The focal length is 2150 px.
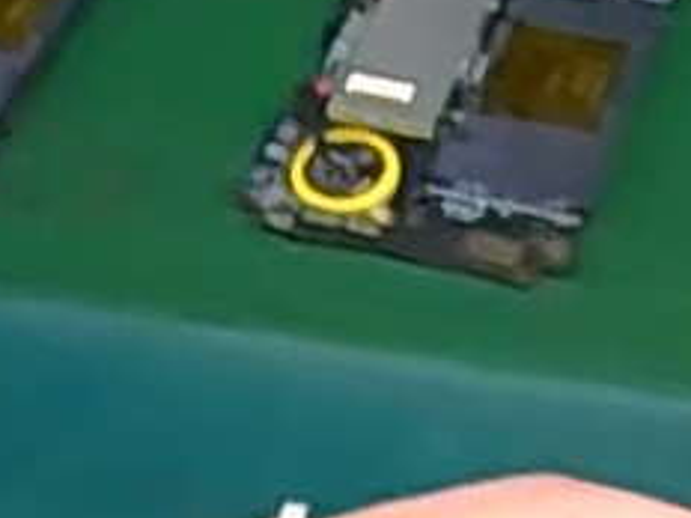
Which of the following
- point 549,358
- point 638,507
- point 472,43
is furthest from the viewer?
point 472,43

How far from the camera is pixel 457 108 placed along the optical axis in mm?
407

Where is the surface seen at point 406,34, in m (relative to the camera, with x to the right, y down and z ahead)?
(0.012, -0.044, 0.420)

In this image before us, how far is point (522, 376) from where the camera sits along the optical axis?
0.38 meters

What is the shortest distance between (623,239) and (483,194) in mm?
28

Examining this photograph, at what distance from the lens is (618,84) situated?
1.326 feet

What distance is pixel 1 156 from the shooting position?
41.6 centimetres

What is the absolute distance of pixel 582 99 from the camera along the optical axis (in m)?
0.40

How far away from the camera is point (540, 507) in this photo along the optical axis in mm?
223

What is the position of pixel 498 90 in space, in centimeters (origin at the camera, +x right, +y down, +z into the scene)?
(2.9, -3.2, 40.8)

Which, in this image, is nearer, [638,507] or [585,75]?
[638,507]

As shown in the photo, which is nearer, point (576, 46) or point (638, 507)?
point (638, 507)

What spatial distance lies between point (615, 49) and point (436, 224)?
0.05 meters

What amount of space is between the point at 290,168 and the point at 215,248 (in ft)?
0.07

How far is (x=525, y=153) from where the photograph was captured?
0.40m

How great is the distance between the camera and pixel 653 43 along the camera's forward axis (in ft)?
1.35

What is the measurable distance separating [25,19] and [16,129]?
0.03 meters

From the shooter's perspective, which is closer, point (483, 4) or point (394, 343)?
point (394, 343)

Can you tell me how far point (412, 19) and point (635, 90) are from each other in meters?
0.05

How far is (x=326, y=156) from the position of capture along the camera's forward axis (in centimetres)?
40.3

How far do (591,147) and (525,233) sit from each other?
2.2 centimetres

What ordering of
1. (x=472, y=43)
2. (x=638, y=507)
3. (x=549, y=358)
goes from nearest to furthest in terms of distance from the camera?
(x=638, y=507)
(x=549, y=358)
(x=472, y=43)

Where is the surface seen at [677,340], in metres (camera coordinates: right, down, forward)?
(0.058, 0.014, 0.372)
